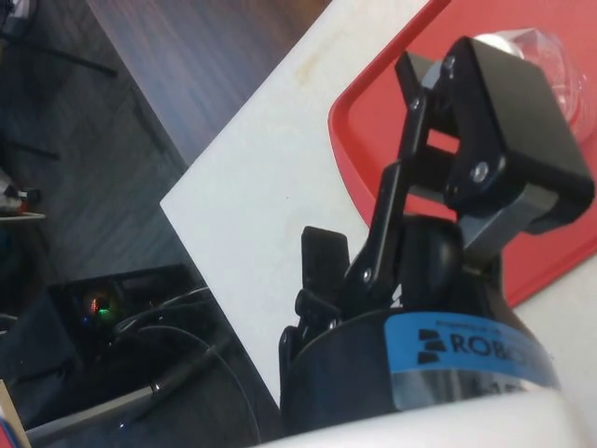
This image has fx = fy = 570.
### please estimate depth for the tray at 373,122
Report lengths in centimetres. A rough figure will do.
57

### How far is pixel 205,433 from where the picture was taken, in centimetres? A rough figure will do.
180

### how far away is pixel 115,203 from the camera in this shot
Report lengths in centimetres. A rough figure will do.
200

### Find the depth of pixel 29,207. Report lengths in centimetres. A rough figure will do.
226

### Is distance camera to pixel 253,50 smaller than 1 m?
Yes

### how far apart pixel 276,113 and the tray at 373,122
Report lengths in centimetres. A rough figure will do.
12

